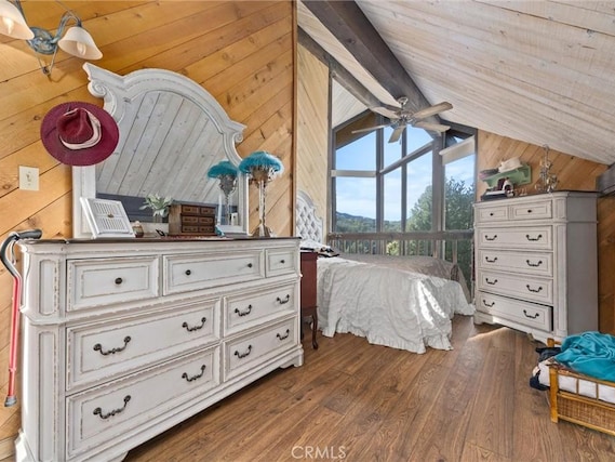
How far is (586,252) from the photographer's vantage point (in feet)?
8.71

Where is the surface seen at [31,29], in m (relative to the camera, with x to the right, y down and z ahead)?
(-1.34, -0.98, 1.47)

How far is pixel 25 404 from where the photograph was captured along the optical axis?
1.27m

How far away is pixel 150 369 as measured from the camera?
144 centimetres

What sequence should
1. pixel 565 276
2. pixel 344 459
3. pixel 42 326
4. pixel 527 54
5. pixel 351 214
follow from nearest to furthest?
1. pixel 42 326
2. pixel 344 459
3. pixel 527 54
4. pixel 565 276
5. pixel 351 214

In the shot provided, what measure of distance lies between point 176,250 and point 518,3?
6.62ft

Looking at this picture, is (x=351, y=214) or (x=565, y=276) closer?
(x=565, y=276)

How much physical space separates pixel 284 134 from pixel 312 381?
218 cm

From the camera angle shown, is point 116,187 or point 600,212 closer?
point 116,187

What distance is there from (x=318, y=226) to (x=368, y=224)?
55.8 inches

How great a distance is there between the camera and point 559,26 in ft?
4.43

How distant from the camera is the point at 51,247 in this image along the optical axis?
115 cm

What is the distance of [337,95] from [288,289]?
528 cm

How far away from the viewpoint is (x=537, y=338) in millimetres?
2689

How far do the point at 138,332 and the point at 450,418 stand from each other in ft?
5.62

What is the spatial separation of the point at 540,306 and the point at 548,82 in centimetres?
189

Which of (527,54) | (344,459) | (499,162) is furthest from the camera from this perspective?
(499,162)

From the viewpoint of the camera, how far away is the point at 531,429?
5.17ft

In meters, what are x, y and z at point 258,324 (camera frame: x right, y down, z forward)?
(-0.32, 0.61, 1.98)

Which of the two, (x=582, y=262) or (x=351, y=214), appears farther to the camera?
(x=351, y=214)

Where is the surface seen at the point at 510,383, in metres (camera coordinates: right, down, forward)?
(1.40, 1.05, 2.04)

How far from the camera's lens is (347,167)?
6.33 metres

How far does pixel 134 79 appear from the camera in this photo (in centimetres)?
182
